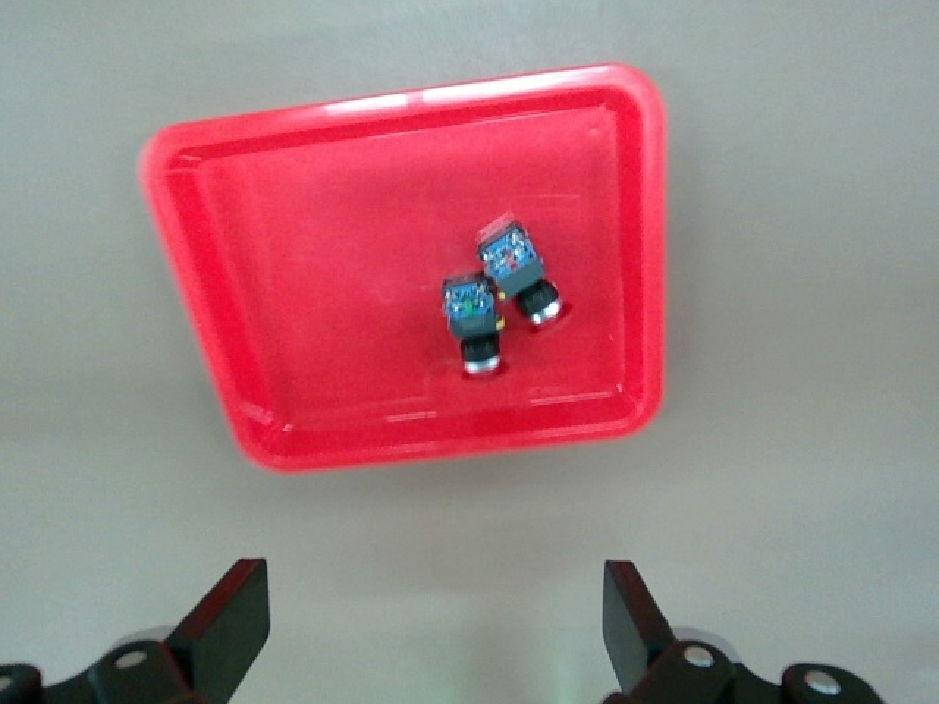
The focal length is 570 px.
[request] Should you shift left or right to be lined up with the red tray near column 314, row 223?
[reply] left
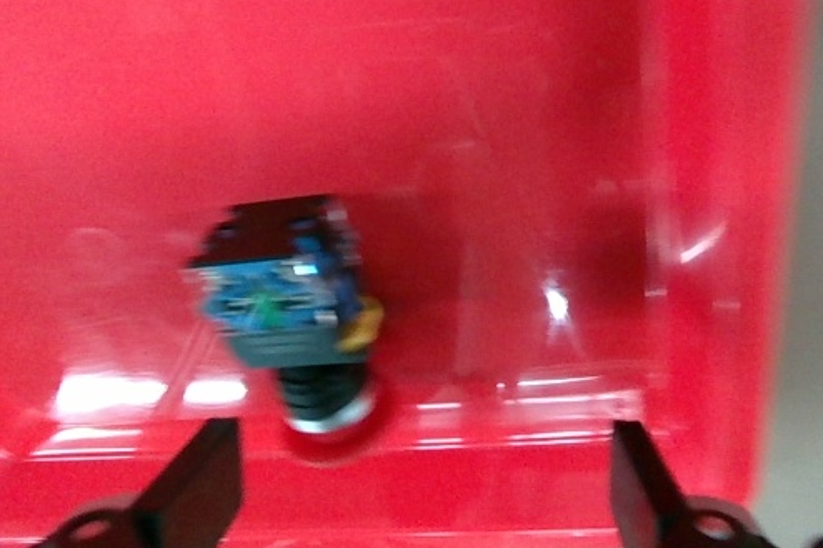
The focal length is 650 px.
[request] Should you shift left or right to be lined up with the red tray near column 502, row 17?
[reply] right
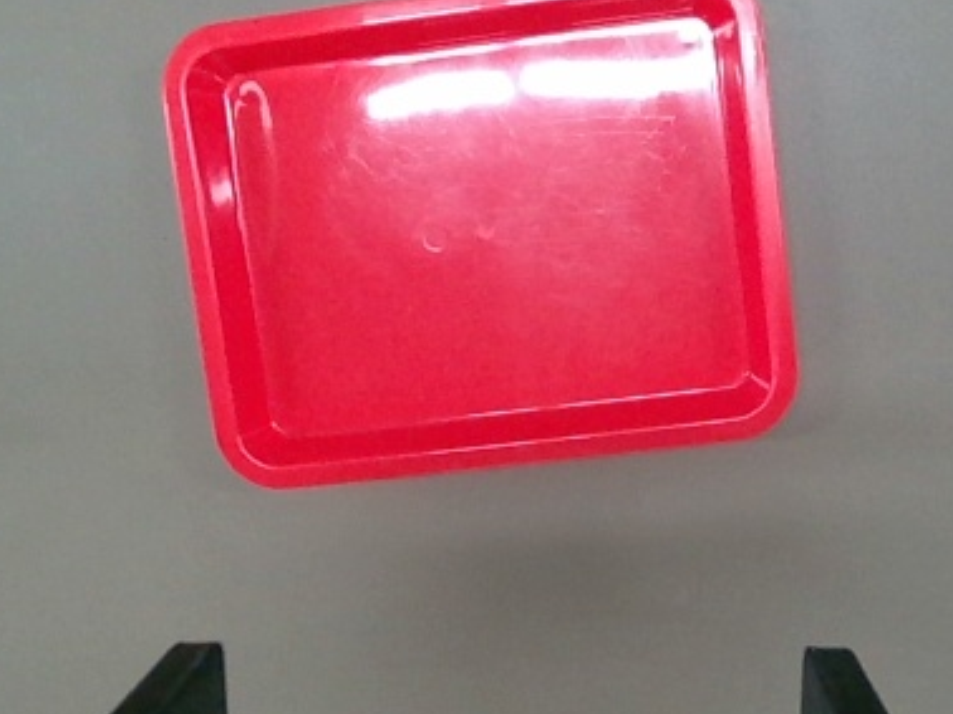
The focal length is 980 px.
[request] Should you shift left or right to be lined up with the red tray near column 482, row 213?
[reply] left
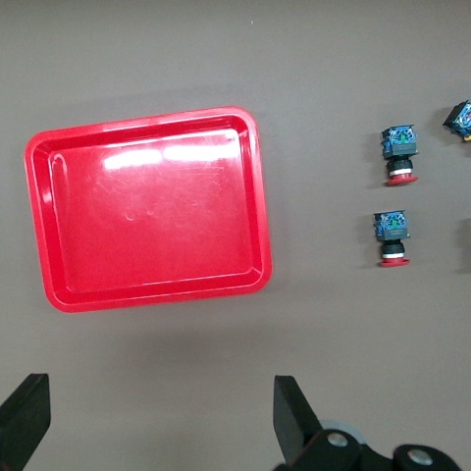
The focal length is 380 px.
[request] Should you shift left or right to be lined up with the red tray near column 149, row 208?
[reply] left
